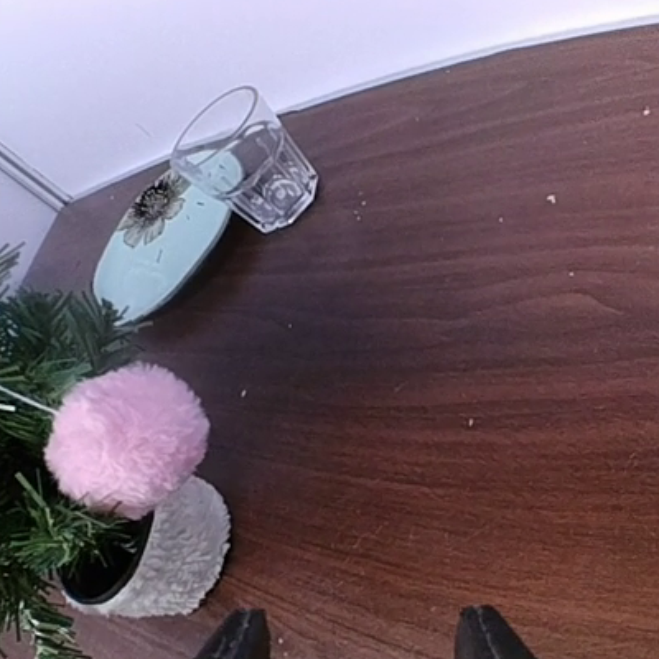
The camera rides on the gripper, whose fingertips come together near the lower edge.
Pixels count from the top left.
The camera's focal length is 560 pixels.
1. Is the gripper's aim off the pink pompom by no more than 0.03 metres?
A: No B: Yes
A
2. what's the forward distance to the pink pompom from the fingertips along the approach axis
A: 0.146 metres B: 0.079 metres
B
